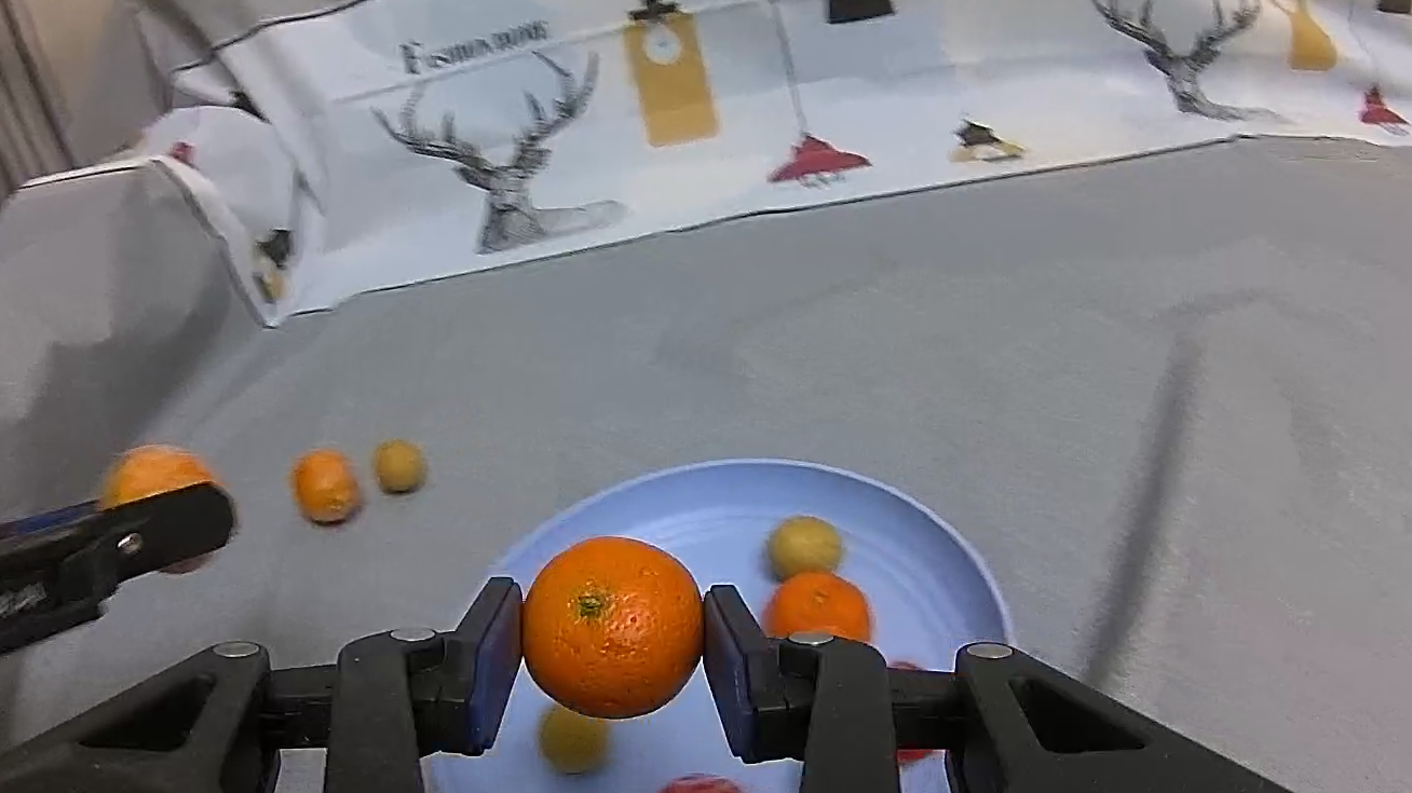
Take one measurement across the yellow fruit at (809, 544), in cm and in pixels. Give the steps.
True size ≈ 2.9 cm
Edge pixels: (767, 552), (842, 539)
Size in pixels = √((842 - 767)² + (552 - 539)²) = 76 px
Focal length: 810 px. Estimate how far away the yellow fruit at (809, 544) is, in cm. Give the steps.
Distance = focal length · true size / size in pixels = 810 · 2.9 / 76 = 30.9 cm
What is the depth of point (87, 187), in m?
0.506
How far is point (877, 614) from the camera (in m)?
0.279
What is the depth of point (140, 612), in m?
0.376
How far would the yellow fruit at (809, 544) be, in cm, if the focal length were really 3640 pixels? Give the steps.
Distance = focal length · true size / size in pixels = 3640 · 2.9 / 76 = 138.9 cm
